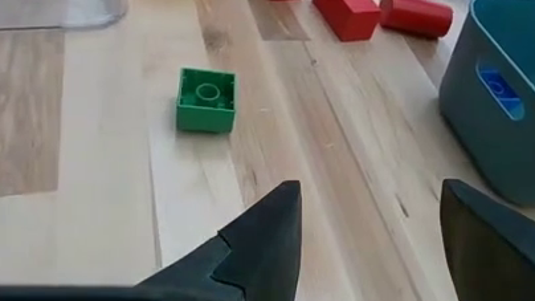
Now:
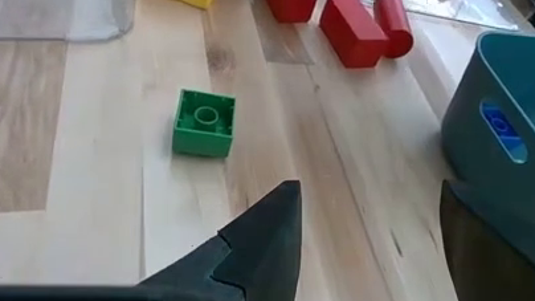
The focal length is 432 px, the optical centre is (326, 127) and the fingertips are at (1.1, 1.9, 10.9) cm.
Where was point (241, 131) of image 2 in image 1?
[242, 106]
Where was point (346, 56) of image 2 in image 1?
[341, 30]
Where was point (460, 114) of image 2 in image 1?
[457, 79]
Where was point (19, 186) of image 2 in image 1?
[29, 169]
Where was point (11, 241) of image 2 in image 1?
[26, 223]
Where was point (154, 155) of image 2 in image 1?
[159, 134]
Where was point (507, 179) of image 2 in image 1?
[507, 138]
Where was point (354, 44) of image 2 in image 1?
[348, 17]
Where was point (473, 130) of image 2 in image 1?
[470, 93]
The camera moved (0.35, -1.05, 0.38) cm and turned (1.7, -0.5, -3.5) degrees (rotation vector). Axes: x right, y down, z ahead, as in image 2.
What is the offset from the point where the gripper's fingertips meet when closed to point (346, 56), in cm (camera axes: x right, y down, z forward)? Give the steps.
Match in image 1: (341, 30)
Lens distortion: small, but the shift is too small to rely on once the turn is undone
Depth by eye: about 35.4 cm
Right of the camera = (x - centre x) * depth / focal length = (346 - 326) * 35.4 / 432 = 1.6 cm
Down from the camera = (y - centre y) * depth / focal length = (56 - 127) * 35.4 / 432 = -5.8 cm
From the fingertips = (right, down, depth) - fingertips = (1.6, -5.8, 35.4) - (1.1, 1.9, 10.9) = (0.5, -7.7, 24.5) cm
Between the fingers? no
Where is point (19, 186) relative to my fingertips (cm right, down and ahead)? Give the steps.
Match in image 1: (29, 169)
Lens distortion: small
Without the rotation = (29, 169) rotated by (-1.7, 0.5, 3.5) degrees = (31, 164)
Shift in y = 164 - 186 = -22 px
Pixels from centre = 164 - 127 = 37 px
Depth = (focal length * move down - pixels from centre * move ahead) / shift = (432 * (-1.05) - 37 * 0.38) / (-22) = (-453.6 - 14.06) / (-22) = -467.66 / (-22) = 21.3 cm
Right of the camera: about -15.4 cm
Down from the camera: about 2.9 cm
From the fingertips = (right, down, depth) - fingertips = (-15.4, 2.9, 21.3) - (1.1, 1.9, 10.9) = (-16.5, 1.0, 10.4) cm
Between the fingers? no
